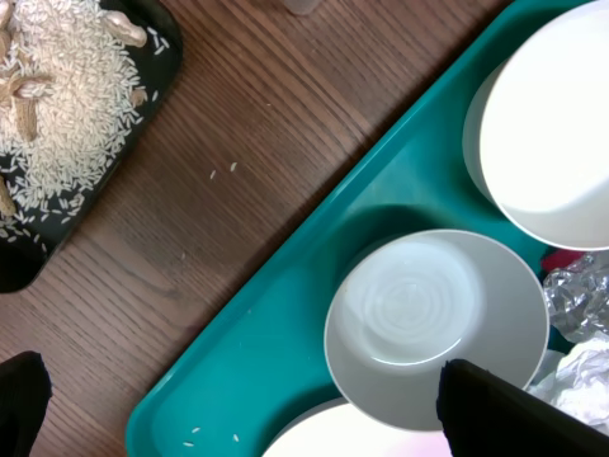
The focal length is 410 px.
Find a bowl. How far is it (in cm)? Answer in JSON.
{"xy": [439, 302], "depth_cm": 26.3}
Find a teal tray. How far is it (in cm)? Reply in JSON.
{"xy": [248, 378], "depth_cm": 28.5}
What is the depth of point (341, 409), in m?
0.278
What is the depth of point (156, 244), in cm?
27.0
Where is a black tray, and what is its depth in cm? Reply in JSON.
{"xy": [3, 265], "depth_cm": 26.2}
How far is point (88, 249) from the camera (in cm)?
27.3
